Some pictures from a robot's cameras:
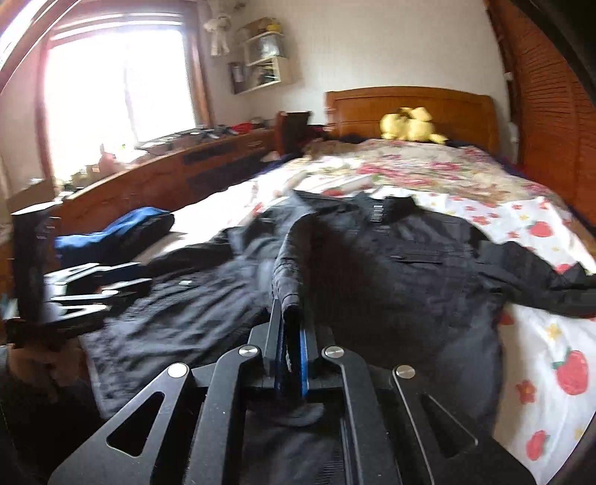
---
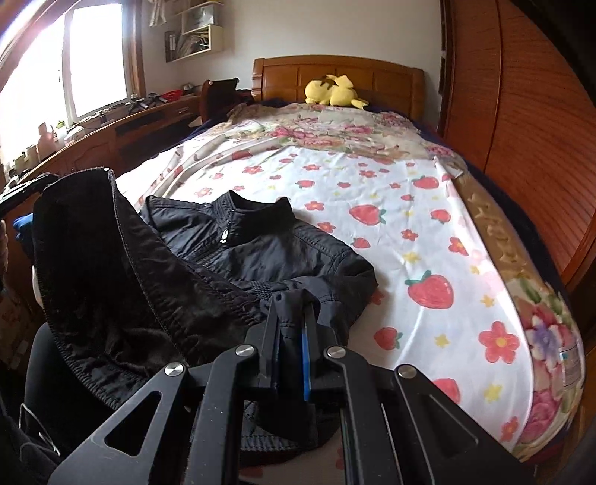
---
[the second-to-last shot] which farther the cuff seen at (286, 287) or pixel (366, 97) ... Pixel (366, 97)
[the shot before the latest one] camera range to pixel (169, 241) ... 508 mm
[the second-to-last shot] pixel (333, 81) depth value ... 1551 mm
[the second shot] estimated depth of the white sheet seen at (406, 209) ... 455 mm
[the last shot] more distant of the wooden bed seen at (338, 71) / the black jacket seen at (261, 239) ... The wooden bed
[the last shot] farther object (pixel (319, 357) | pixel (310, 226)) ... Pixel (310, 226)
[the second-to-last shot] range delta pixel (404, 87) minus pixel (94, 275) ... 1094 mm
